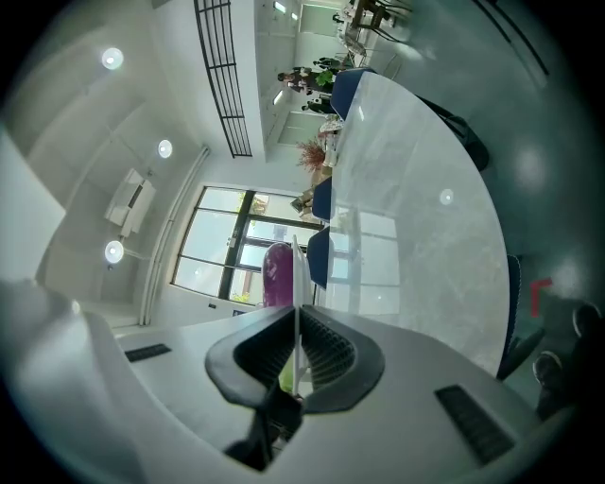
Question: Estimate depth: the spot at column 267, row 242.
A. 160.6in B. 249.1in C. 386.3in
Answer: A

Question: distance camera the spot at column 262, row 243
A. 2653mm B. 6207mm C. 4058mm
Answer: C

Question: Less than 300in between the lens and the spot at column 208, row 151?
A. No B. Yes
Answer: B

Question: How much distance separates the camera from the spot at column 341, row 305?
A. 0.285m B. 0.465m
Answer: B

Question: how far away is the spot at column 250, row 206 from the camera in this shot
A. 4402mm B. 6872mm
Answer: A

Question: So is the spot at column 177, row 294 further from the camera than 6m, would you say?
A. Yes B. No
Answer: B

